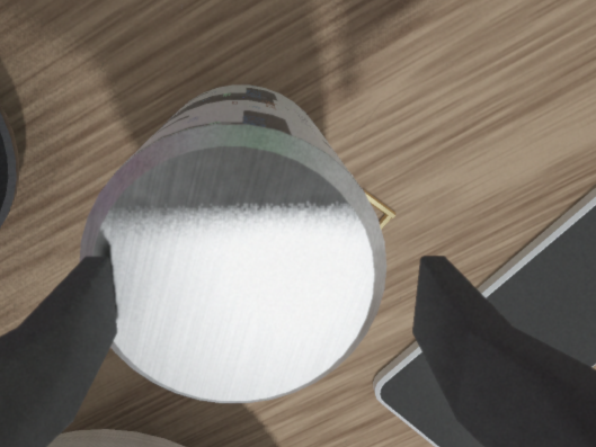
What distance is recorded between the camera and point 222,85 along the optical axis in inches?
8.24

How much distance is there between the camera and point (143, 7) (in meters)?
0.196

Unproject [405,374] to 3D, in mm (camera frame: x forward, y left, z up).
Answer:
(256, -52, -74)

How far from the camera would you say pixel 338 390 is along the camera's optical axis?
10.47 inches

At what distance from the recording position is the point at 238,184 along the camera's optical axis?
4.37 inches

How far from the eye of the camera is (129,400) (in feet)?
0.847

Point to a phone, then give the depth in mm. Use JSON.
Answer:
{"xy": [560, 302], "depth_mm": 249}

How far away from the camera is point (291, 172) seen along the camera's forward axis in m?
0.111

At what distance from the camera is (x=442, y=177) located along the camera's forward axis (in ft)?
0.759

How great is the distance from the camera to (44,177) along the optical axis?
0.215 m

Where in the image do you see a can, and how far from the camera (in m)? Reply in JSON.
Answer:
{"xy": [238, 250], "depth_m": 0.116}

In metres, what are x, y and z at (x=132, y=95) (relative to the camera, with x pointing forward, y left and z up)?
(0.207, 0.069, 0.053)

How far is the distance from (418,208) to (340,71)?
0.233ft
